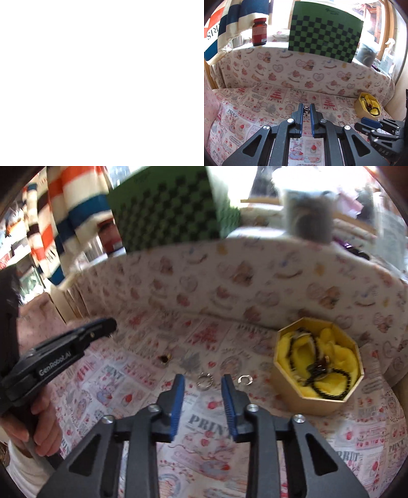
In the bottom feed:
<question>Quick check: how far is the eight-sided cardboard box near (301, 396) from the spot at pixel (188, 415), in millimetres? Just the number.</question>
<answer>121</answer>
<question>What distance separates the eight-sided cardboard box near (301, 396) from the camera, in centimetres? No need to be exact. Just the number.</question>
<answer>12</answer>
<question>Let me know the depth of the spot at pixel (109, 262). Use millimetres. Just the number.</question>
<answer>290</answer>
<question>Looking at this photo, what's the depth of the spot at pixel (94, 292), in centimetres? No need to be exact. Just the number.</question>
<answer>42</answer>
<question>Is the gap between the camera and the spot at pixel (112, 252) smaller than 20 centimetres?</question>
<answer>no</answer>
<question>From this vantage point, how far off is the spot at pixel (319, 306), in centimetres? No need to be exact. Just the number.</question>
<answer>18</answer>
